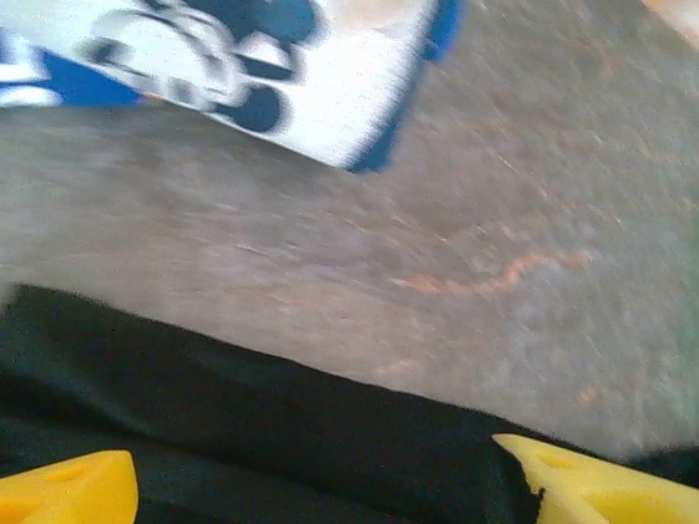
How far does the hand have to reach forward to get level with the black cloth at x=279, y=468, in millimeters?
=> Around 117 millimeters forward.
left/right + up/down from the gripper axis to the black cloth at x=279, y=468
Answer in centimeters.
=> Move the gripper 1.4 centimeters to the left and 12.7 centimeters down.
